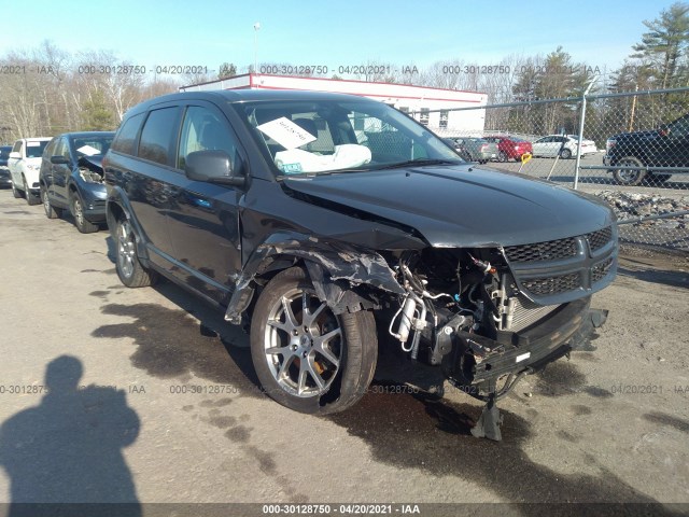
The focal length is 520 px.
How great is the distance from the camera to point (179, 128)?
14.5 feet

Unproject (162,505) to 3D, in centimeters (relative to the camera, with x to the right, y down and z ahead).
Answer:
(-87, 118, 250)

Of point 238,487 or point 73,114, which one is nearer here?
point 238,487

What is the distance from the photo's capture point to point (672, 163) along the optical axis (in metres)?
9.29

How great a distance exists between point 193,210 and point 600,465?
10.4ft

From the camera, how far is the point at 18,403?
11.4 ft

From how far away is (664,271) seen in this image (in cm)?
635

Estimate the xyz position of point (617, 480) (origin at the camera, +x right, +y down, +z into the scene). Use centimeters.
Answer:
(138, 112, 265)

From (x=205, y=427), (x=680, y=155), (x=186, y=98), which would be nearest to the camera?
(x=205, y=427)

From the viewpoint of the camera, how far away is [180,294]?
5762mm

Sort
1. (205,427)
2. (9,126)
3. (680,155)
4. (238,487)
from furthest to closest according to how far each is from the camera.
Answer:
1. (9,126)
2. (680,155)
3. (205,427)
4. (238,487)

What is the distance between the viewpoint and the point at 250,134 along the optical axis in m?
3.57

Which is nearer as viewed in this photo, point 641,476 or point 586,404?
point 641,476

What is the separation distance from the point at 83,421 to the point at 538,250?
113 inches

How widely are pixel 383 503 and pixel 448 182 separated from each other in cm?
181

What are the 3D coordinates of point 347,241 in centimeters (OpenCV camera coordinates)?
(1, -9, 279)

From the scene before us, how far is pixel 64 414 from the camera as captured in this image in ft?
10.9

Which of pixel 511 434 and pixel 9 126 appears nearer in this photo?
pixel 511 434

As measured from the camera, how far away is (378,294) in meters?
2.88

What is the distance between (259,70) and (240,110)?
3602 centimetres

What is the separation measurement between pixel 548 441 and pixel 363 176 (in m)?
1.91

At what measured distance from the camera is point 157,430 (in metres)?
3.15

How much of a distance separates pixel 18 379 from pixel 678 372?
15.7 feet
